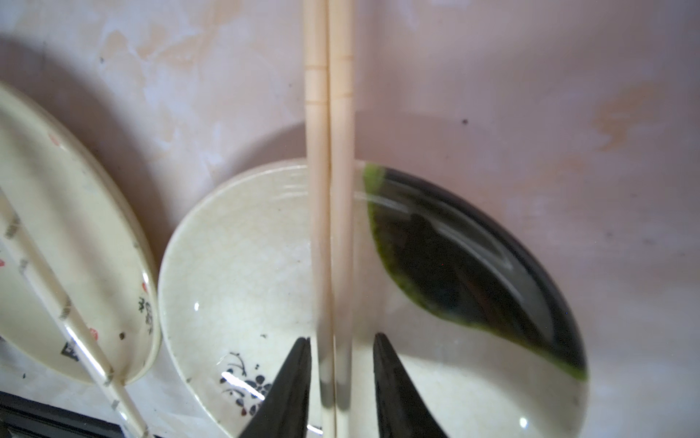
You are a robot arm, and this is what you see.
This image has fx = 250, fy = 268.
depth reading for the spot at <98, 175> (inches) ... 3.4
the spot at <385, 379> depth value (inches) ... 3.0
viewer distance to the spot at <237, 262> (inches) ... 3.9
Euclidean the spot at <539, 105>–the spot at <255, 209> (inches) ... 3.5
est. distance the spot at <467, 316> to the spot at <237, 262> (inches) ... 3.5
distance from camera to the spot at <614, 102> (inches) ... 2.5
